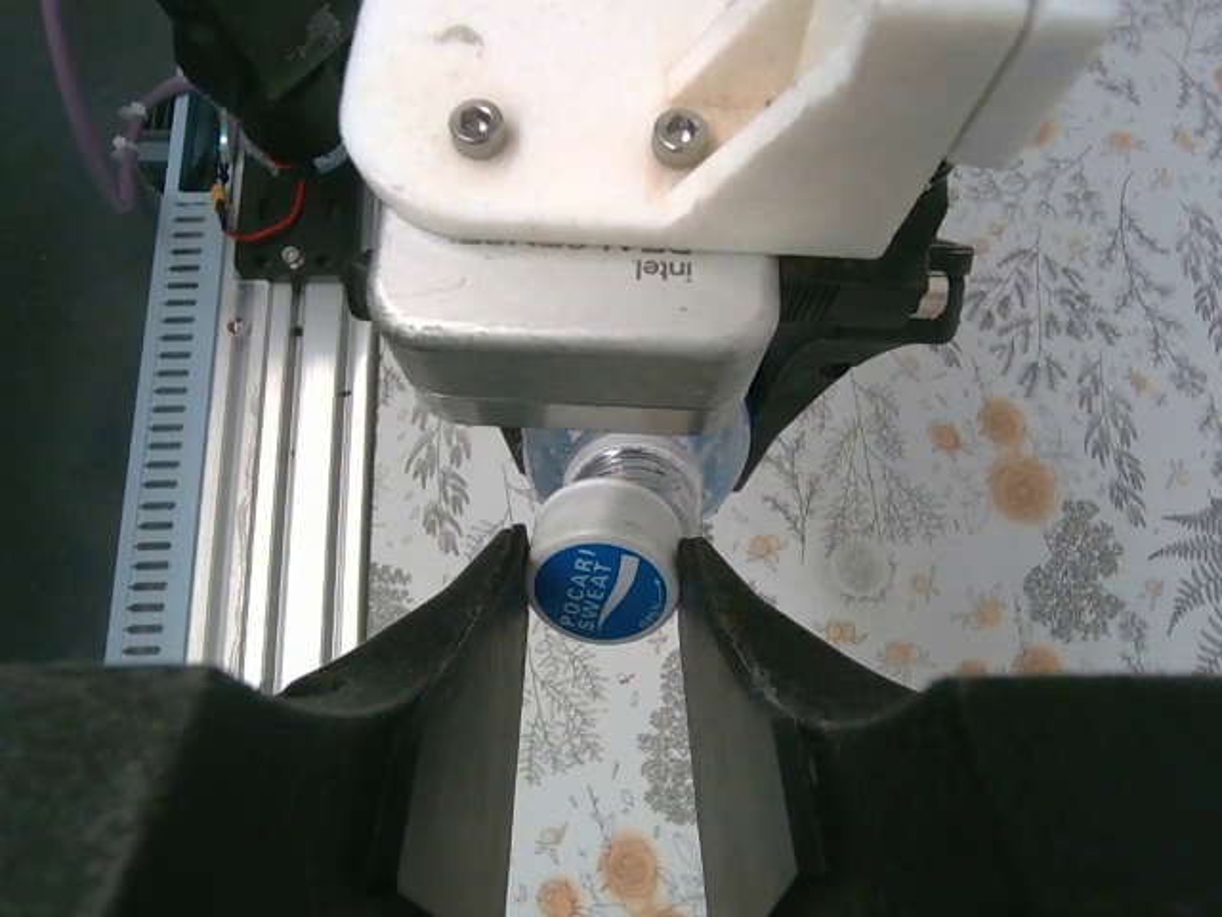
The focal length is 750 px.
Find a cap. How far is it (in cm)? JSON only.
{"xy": [604, 545], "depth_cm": 13.4}
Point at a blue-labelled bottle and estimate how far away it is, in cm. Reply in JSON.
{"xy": [625, 495], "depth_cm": 14.2}
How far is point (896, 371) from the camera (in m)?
0.459
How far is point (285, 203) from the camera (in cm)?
44.9
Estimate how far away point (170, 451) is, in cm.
41.8
